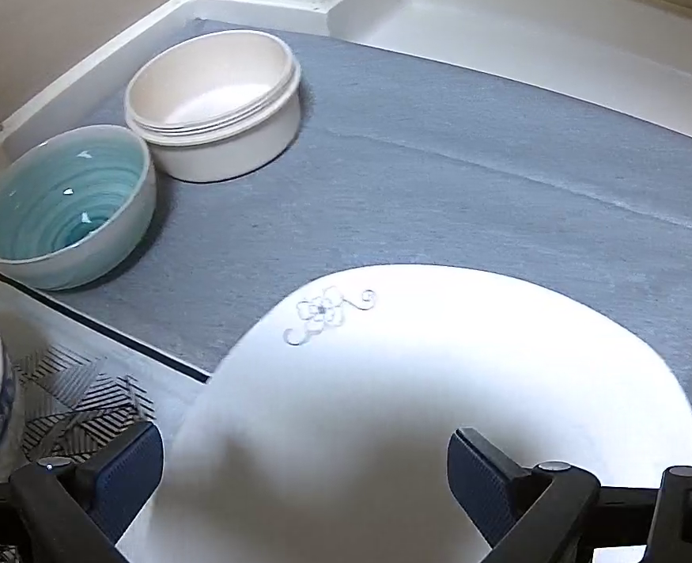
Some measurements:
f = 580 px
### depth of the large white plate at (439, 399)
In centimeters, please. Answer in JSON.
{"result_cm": 25.0}

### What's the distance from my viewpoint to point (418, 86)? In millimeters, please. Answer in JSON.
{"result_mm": 424}

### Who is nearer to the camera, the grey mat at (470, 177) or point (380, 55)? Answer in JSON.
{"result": "grey mat at (470, 177)"}

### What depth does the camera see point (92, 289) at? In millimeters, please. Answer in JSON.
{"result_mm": 345}

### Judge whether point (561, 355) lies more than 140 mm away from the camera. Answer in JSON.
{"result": true}

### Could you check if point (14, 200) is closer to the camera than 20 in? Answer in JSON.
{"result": true}

